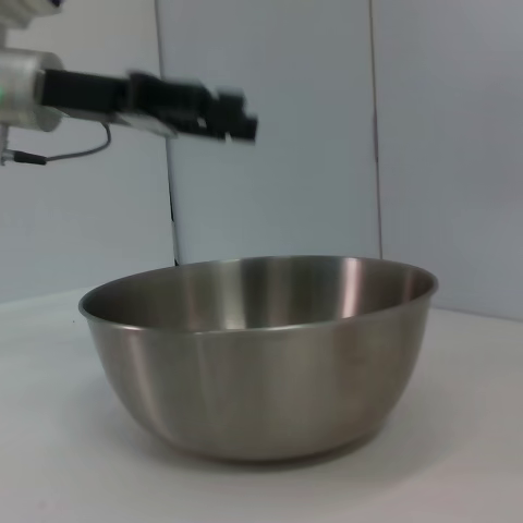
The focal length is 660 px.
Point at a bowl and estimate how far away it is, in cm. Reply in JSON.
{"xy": [257, 359], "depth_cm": 32.8}
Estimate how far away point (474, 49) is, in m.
0.59
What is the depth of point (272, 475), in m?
0.36
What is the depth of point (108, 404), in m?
0.48
